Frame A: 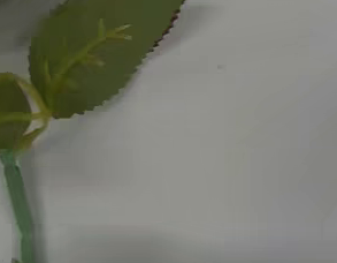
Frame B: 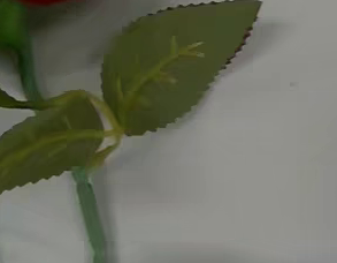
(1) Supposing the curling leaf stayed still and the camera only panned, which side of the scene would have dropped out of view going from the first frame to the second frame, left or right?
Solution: right
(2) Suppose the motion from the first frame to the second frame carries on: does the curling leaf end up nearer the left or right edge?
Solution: right
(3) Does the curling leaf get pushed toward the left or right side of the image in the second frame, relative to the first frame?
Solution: right
